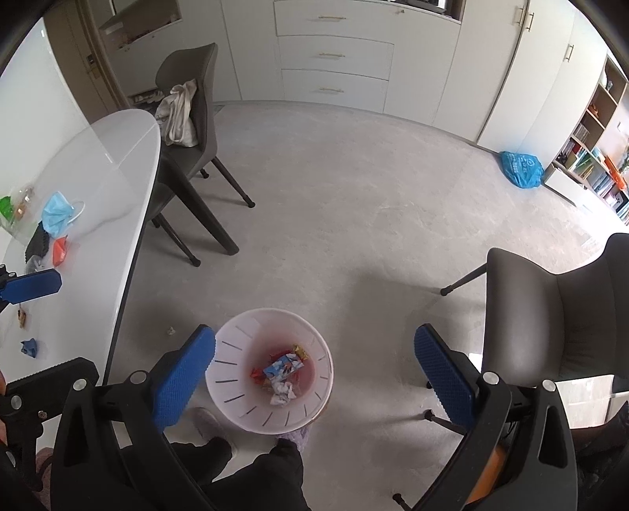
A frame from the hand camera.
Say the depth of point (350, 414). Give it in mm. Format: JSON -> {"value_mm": 789}
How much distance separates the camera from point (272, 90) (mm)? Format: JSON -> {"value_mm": 1590}
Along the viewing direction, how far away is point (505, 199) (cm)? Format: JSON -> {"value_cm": 126.0}
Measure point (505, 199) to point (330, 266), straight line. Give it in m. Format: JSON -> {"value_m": 1.357}
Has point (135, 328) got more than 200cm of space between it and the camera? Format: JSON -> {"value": false}
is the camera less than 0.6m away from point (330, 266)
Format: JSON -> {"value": false}
